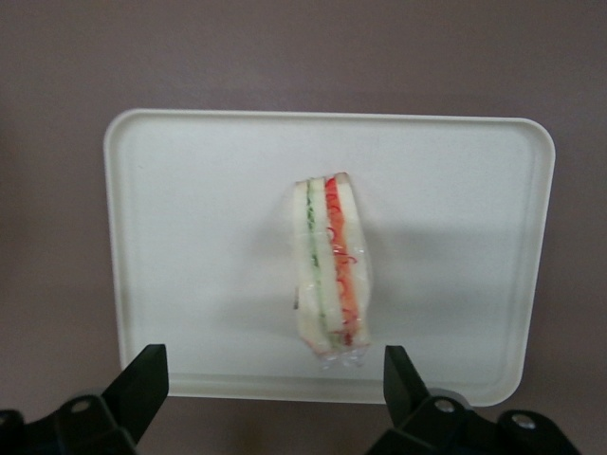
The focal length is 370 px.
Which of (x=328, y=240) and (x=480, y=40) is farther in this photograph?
(x=480, y=40)

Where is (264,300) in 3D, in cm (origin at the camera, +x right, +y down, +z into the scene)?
(-3.9, 6.4, 34.4)

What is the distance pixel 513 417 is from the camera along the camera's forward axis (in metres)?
0.10

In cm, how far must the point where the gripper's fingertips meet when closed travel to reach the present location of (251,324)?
19.3

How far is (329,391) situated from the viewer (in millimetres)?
359

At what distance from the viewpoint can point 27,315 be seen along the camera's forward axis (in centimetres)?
35.4

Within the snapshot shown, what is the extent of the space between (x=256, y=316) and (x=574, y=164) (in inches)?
12.24

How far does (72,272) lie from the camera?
1.132 feet

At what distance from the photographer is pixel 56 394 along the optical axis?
37.0 cm

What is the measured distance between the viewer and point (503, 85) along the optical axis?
303 mm

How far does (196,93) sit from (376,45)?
0.15 metres

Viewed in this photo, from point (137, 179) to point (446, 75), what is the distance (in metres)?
0.28

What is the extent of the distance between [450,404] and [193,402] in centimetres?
33.0

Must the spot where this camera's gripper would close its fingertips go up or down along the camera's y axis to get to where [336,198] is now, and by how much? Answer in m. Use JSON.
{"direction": "up", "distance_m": 0.079}

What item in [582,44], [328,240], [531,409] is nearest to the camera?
[328,240]

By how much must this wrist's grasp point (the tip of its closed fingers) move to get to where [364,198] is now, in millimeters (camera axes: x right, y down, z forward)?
(64, -82, 160)

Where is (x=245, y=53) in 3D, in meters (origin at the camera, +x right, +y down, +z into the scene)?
(-0.051, -0.149, 0.304)

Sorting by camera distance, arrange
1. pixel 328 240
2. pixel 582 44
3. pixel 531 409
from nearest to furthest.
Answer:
pixel 328 240 < pixel 582 44 < pixel 531 409

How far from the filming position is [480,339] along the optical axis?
1.133ft

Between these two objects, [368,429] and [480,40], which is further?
[368,429]

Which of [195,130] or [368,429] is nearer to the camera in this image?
[195,130]

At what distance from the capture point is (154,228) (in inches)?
13.14

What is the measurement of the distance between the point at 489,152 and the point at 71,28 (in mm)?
366

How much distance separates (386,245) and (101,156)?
0.27m

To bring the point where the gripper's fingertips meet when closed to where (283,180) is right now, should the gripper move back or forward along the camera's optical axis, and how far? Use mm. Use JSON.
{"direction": "forward", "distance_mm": 159}

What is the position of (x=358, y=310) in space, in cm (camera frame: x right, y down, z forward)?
(3.5, 5.2, 24.6)

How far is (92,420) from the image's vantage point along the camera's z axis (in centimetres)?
9.8
